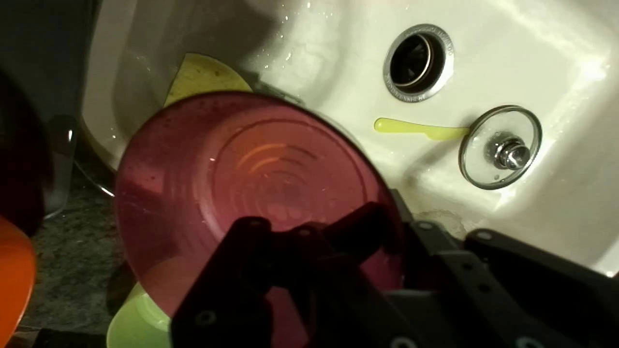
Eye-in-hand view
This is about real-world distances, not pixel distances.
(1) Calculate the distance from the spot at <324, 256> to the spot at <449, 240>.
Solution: About 2 inches.
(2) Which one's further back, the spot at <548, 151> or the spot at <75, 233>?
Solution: The spot at <548, 151>.
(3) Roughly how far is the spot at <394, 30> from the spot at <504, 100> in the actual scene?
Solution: About 9 inches.
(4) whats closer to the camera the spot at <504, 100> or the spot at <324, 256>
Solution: The spot at <324, 256>.
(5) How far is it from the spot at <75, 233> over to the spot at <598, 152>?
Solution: About 28 inches.
